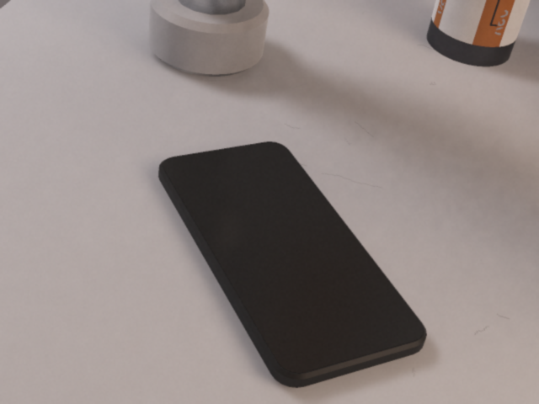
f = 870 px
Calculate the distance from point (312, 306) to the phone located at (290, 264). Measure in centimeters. 3 cm.
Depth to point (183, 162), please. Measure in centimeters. 44 cm.
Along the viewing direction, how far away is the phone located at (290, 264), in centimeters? 39 cm.
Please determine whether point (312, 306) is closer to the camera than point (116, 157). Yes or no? Yes.
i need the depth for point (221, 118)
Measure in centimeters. 49 cm.
